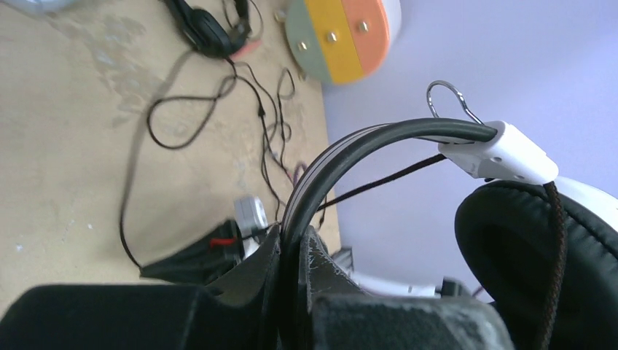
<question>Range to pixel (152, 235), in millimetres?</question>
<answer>Around 482mm.</answer>
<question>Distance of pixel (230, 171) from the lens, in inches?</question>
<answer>About 24.3in from the camera.</answer>
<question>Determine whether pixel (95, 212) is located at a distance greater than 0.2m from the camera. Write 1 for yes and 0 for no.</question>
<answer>1</answer>
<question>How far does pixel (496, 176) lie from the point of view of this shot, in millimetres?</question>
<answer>155mm.</answer>
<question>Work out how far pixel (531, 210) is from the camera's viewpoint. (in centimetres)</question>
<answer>Estimated at 14.7cm.</answer>
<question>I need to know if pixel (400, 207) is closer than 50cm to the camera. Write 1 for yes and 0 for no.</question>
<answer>0</answer>
